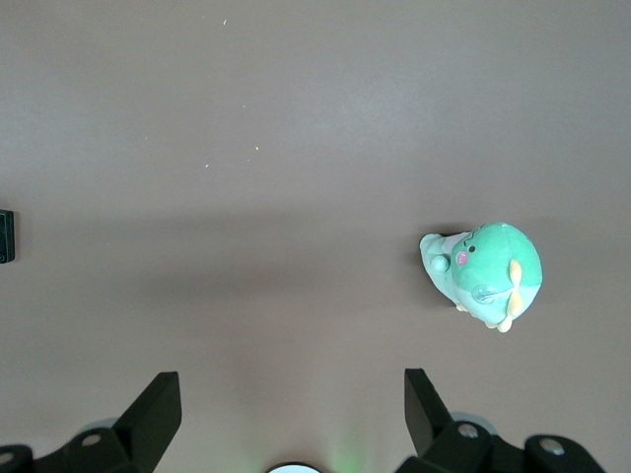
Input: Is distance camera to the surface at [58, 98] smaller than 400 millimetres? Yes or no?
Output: No
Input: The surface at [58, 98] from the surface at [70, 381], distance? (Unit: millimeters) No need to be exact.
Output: 472
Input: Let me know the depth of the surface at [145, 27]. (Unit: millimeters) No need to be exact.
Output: 536
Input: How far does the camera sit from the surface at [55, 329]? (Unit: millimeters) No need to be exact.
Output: 638
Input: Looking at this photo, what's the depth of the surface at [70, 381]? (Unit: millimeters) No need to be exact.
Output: 659
